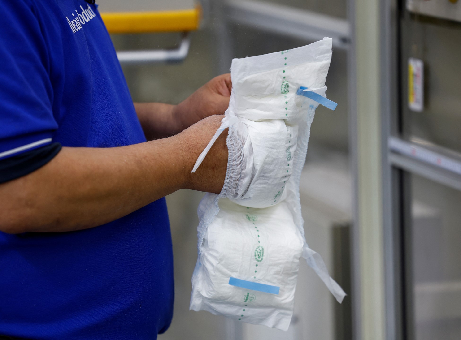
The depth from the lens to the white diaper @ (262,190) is 83.6 cm.
